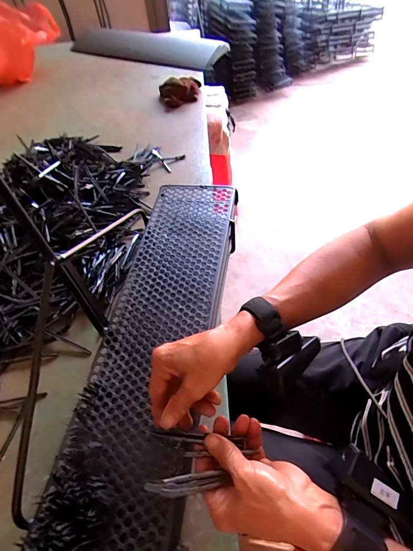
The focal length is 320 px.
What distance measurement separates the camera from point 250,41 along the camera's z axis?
1.461m

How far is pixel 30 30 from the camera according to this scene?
3.167 feet

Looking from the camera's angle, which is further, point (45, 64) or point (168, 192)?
point (45, 64)

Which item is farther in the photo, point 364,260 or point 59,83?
point 59,83

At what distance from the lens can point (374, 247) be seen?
344 millimetres

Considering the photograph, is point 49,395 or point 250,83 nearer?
point 49,395

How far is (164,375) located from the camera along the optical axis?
1.073ft

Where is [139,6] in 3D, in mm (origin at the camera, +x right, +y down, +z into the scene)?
(-323, -1309, 1549)

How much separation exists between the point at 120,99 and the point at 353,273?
2.988 ft

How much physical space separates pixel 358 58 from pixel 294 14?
707 millimetres

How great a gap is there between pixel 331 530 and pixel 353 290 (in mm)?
229

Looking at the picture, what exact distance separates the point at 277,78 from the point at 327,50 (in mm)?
411

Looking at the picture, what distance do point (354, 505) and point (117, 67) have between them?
1208mm

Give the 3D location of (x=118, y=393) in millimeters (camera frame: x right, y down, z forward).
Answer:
(-106, 142, 384)

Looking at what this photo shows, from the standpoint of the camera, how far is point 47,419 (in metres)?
0.446

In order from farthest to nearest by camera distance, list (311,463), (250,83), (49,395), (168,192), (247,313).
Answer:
(250,83)
(168,192)
(49,395)
(311,463)
(247,313)

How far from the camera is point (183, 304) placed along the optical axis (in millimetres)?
446

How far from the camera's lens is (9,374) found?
491 mm

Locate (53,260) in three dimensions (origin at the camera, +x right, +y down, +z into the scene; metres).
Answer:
(-0.149, -0.015, 0.310)

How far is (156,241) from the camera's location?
520 mm

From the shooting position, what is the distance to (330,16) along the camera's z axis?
66.41 inches

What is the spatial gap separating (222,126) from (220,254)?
28.85 inches

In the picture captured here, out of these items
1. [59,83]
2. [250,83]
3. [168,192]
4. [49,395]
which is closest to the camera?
[49,395]
